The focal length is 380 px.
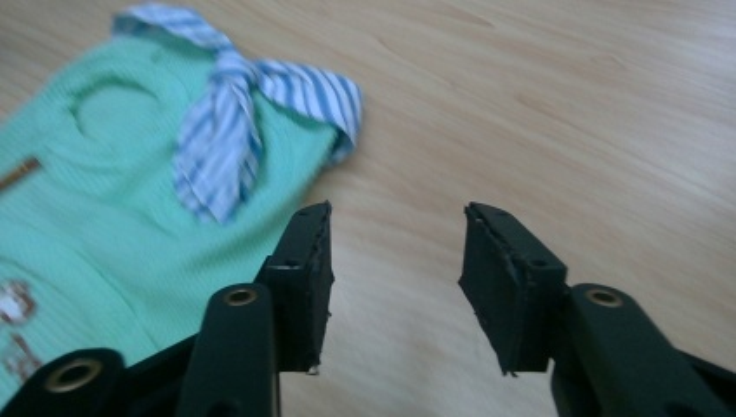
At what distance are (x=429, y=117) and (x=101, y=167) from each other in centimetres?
16.4

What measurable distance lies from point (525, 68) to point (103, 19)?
0.866 feet

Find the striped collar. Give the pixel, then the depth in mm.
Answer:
[226,122], 174 mm

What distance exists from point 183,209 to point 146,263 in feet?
0.088

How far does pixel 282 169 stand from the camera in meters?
0.170

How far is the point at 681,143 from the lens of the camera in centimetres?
19.8

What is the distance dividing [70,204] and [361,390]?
5.96 inches

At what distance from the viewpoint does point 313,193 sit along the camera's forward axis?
178 mm

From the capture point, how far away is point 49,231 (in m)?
0.162

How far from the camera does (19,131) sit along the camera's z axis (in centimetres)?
18.8

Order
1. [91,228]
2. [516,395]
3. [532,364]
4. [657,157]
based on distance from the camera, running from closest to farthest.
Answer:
[532,364] < [516,395] < [91,228] < [657,157]

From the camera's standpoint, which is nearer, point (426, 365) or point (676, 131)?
point (426, 365)

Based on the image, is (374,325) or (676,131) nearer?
(374,325)

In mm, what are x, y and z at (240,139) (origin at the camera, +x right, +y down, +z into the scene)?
(-57, -31, 170)

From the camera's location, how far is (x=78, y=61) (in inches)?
7.90

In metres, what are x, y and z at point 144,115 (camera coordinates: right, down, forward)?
(-0.114, -0.047, 0.193)

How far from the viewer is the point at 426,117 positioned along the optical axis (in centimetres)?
20.3

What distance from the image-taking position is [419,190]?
0.180 m
